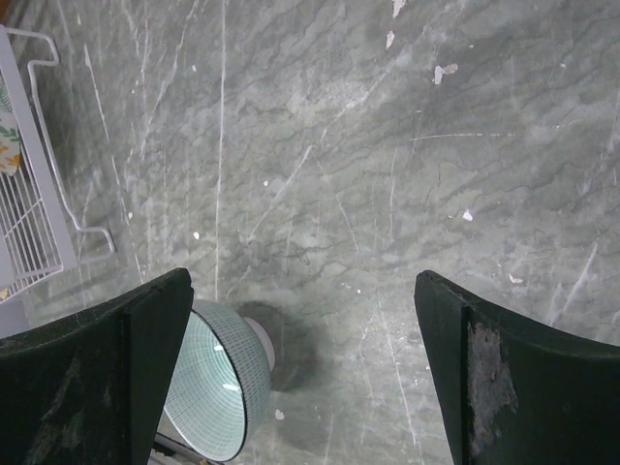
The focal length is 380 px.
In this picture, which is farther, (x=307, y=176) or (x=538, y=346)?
(x=307, y=176)

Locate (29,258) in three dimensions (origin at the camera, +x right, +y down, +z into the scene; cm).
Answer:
(-48.2, 4.8, 63.0)

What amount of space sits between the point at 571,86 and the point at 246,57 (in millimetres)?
186

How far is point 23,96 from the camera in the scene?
386mm

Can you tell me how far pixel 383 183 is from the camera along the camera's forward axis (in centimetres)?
20.5

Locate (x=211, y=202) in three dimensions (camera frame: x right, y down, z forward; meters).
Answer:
(-0.083, -0.021, 0.300)

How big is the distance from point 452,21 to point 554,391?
0.161 metres

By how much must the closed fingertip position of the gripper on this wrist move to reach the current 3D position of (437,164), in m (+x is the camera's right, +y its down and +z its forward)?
(0.062, -0.049, 0.035)

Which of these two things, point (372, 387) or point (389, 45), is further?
point (372, 387)

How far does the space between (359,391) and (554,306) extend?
0.130 meters

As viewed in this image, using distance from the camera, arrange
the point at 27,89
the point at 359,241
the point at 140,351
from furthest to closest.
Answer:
the point at 27,89 > the point at 359,241 > the point at 140,351

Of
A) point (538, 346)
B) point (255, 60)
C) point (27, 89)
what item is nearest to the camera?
point (538, 346)

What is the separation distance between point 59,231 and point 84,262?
0.080 m

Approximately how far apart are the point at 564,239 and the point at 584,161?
3.3 cm

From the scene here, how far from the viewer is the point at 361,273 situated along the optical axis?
22.5 centimetres

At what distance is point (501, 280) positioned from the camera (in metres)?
0.177

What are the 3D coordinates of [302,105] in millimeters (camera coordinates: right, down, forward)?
(-9, -75, 228)

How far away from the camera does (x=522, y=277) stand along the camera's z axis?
171 millimetres

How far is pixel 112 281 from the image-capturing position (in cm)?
44.4

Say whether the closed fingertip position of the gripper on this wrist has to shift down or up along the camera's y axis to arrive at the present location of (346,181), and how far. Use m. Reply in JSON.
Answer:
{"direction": "up", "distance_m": 0.044}

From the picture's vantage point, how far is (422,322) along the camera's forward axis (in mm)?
141

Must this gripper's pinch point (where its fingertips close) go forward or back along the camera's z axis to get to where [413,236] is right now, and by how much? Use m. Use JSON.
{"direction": "forward", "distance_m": 0.051}

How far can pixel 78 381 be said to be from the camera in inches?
3.00

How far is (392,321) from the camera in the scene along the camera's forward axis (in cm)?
21.7

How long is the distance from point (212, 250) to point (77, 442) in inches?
9.39

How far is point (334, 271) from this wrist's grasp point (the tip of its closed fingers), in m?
0.089

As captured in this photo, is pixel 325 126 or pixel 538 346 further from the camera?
pixel 325 126
